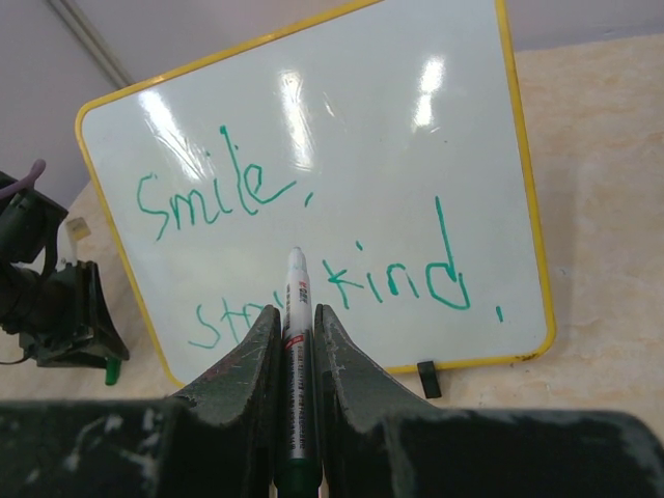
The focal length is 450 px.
Input: I wonder if point 130,392 is further away from the camera than point 154,157.
Output: Yes.
Input: Using depth, how far is point 154,157 from point 60,352 (centimeters)? A rough figure will do. Number only.
Output: 23
Input: camera distance: point 60,352 less than point 643,287?
Output: No.
Input: Roughly how far is point 657,349 from point 643,287 in the actual scene (centimeters)? A rough figure will do. Number only.
Output: 5
Input: depth of point 566,149
I need it in centimeters. A rough figure will do. Number only.
Output: 49
Input: Tell me the distance from the viewpoint to point 417,356. I need it in centimeters. A rough figure will do. Number only.
Output: 36
Input: camera to point 657,349 distance pls
I need it in centimeters. A rough figure will do. Number only.
Output: 34
